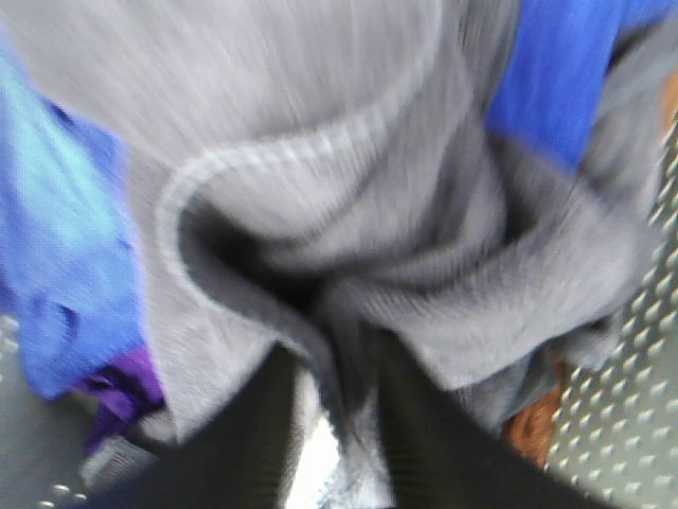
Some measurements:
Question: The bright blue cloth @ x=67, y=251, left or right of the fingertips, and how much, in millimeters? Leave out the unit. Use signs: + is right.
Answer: -111

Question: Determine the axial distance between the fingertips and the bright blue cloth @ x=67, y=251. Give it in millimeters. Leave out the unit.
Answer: 103

